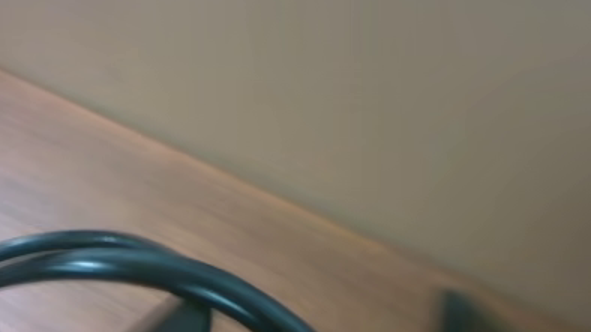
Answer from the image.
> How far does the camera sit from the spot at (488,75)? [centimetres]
56.2 centimeters
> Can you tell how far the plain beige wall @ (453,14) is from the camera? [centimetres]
54.2 centimeters
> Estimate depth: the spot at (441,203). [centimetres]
67.1 centimeters
